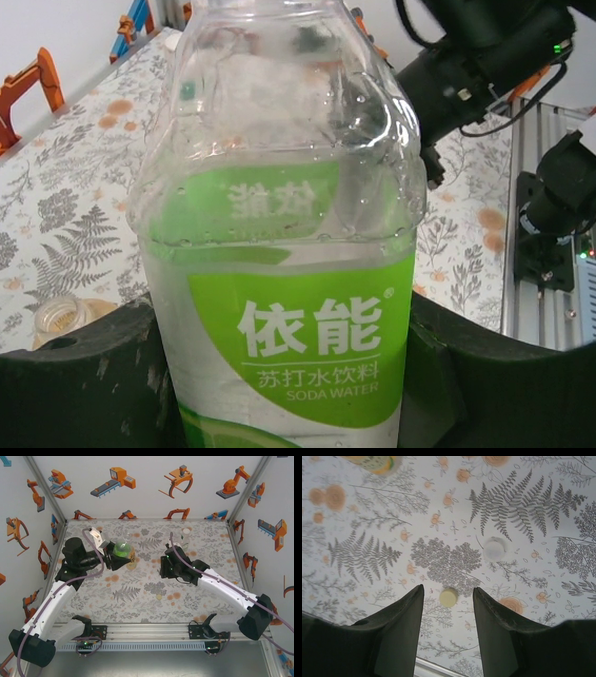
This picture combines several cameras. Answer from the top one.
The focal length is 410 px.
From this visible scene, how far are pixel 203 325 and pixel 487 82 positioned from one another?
0.833 feet

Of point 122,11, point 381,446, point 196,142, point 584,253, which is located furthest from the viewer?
point 122,11

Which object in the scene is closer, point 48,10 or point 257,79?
point 257,79

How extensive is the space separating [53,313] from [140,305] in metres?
0.185

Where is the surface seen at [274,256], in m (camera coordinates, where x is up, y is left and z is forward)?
(-0.005, 0.004, 0.067)

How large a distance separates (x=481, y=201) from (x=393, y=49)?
36.0 cm

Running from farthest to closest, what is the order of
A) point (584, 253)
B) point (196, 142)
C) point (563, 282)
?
1. point (584, 253)
2. point (563, 282)
3. point (196, 142)

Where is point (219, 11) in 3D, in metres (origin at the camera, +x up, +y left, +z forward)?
(0.038, 0.014, 0.072)

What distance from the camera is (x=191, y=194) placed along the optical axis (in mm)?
66

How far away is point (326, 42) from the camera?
0.071 m

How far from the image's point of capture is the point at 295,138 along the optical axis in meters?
0.066

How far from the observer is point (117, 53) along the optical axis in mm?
794

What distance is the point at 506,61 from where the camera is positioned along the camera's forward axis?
0.816 feet

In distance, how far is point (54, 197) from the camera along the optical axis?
0.550 meters

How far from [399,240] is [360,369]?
0.026m

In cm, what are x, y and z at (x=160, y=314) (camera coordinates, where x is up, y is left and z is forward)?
(-1.8, 2.7, 8.0)

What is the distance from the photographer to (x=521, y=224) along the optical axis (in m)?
0.569

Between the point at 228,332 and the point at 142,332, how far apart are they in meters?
0.018

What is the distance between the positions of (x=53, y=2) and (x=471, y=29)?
66.8 cm

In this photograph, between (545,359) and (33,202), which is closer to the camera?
(545,359)

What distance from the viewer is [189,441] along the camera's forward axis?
0.092m

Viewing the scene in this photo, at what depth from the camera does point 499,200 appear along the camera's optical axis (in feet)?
2.007

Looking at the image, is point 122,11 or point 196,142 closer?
point 196,142
